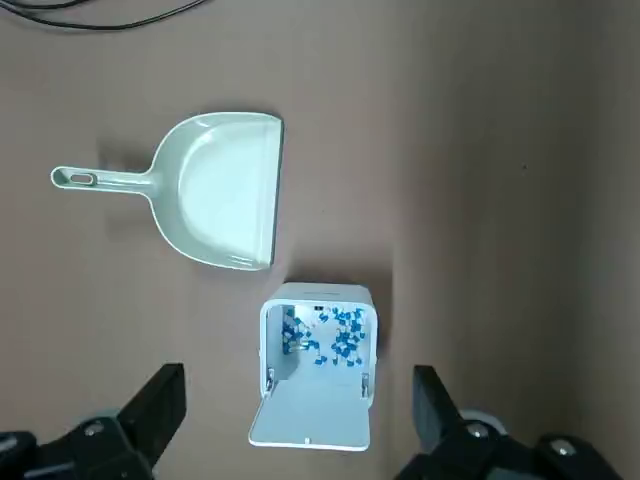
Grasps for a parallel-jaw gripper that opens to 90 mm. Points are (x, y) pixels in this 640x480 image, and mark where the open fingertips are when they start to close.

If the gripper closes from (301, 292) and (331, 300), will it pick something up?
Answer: No

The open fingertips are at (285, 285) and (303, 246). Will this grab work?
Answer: No

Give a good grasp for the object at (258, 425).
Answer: [[308, 314], [310, 278]]

